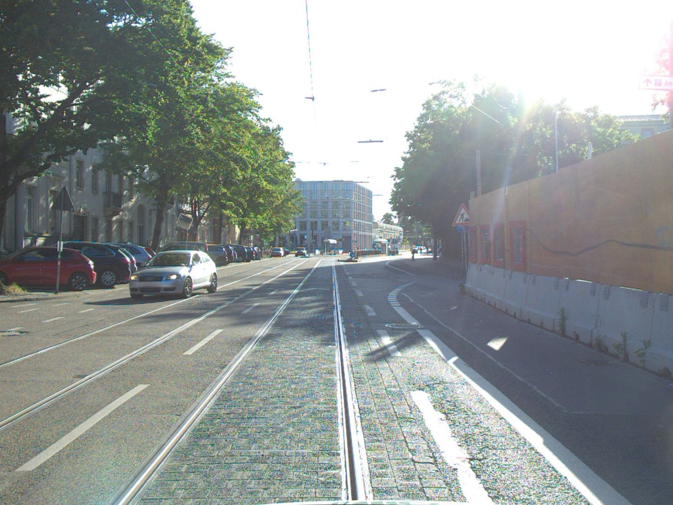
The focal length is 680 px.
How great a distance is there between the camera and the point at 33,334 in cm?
1168

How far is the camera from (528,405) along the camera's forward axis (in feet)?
21.8

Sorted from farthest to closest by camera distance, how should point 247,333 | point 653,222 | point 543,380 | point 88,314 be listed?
point 88,314 > point 247,333 > point 653,222 > point 543,380

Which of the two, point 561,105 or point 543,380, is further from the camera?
point 561,105

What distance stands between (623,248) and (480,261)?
11.0 meters

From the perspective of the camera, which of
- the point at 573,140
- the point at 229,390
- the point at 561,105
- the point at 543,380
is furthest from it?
the point at 573,140

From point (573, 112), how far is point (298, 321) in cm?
2655

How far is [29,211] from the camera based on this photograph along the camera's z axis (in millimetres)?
34641

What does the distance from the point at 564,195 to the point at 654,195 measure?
13.1ft

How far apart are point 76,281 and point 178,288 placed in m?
5.33

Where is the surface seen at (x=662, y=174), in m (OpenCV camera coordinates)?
(4.29, -0.98, 8.85)

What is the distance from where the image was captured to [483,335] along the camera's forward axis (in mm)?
11697

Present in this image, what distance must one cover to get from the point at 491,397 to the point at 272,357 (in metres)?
3.43

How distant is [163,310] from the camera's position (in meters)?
15.8

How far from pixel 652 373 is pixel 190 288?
14941 millimetres

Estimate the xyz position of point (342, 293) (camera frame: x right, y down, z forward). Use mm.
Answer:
(176, 1217, 20900)

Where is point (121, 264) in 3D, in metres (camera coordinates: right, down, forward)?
(-8.40, 0.43, 26.76)

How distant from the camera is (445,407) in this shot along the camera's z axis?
651 cm

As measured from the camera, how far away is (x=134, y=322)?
43.9ft

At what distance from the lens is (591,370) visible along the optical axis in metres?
8.59

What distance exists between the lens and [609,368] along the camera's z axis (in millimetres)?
8849

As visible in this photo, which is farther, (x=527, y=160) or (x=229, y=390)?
(x=527, y=160)

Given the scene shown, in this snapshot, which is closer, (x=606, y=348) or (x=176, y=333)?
(x=606, y=348)
